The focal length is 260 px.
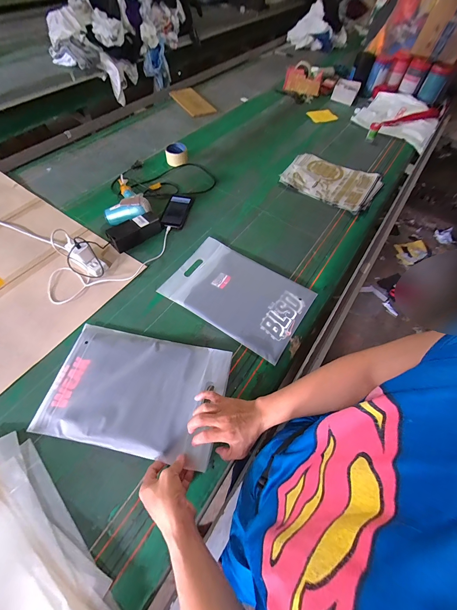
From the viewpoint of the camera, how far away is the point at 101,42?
146.4 centimetres

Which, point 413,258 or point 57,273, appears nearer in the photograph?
point 57,273

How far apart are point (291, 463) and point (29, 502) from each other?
1.523 ft

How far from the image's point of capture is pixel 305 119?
1.294 metres

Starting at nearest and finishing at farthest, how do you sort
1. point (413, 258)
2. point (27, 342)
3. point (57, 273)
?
point (27, 342) → point (57, 273) → point (413, 258)

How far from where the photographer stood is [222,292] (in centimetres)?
71.5

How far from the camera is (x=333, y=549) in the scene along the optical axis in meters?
0.218

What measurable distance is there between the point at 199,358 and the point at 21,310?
48.2 cm

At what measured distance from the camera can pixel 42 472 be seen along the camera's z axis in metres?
0.495

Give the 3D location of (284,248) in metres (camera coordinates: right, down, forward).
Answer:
(0.175, -0.176, 0.821)

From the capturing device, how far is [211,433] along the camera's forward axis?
47.0cm

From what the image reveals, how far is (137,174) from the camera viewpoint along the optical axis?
971 millimetres

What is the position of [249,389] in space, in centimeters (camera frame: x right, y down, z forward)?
(4.8, 19.3, 60.4)

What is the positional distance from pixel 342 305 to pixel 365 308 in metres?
1.099

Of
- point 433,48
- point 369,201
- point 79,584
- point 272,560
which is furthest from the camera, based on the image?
point 433,48

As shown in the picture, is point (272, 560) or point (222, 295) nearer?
point (272, 560)

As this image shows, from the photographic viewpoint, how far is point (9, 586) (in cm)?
40.5

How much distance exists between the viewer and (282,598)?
236 mm

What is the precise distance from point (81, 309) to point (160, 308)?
0.657ft

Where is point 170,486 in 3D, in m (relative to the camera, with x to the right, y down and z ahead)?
(-0.092, 0.288, 0.418)

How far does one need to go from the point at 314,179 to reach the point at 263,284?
55.7cm

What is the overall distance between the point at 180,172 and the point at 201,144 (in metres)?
0.219

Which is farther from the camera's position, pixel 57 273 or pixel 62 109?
pixel 62 109
